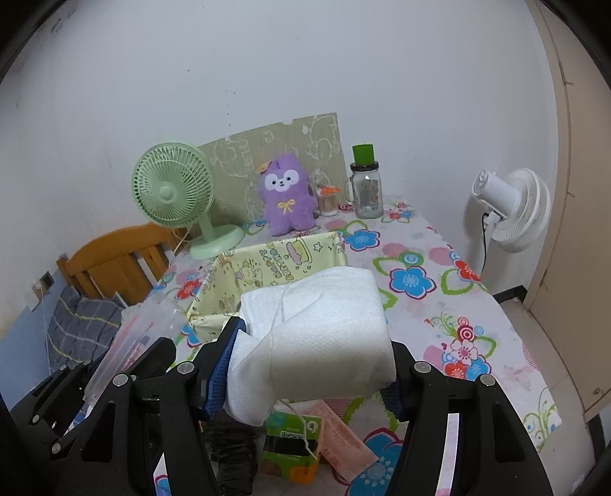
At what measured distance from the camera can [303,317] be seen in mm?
90

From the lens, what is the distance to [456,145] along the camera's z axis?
585 millimetres

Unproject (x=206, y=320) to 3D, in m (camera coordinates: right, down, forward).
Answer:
(-0.110, 0.066, 0.243)

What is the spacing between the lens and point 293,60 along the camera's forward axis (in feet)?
1.542

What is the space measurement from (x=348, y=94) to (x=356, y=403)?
69.8 centimetres

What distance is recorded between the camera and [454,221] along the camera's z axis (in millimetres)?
735

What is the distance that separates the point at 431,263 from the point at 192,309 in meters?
0.398

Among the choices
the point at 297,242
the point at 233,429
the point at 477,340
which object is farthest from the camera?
the point at 297,242

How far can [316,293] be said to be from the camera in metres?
0.103

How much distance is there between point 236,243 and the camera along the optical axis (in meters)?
0.621

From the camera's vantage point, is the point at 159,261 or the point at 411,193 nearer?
the point at 411,193

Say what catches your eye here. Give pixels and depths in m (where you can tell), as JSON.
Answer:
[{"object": "white fan", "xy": [512, 210]}, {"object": "green packet", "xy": [292, 443], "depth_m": 0.168}, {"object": "box", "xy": [267, 263], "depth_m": 0.375}]

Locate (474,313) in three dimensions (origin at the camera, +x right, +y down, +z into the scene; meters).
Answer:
(0.250, 0.076, 0.273)

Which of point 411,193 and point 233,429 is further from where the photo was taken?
point 411,193

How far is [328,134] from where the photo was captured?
0.597 meters

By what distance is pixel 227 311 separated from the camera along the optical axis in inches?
13.33

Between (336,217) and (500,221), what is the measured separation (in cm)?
54.4

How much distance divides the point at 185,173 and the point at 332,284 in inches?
18.54
